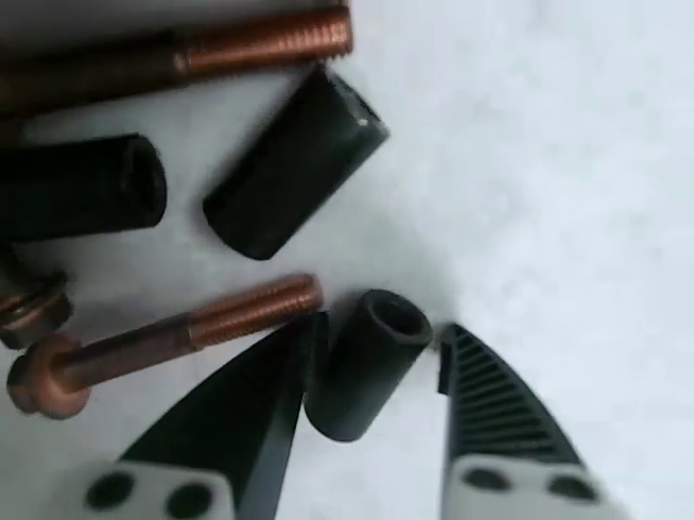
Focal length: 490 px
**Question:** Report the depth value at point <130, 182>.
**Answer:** 8.8 centimetres

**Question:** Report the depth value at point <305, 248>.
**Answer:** 10.9 centimetres

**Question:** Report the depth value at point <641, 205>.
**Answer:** 10.2 centimetres

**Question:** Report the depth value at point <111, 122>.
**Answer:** 9.6 centimetres

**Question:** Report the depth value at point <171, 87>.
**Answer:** 8.9 centimetres

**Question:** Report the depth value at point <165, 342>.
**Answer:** 11.2 centimetres

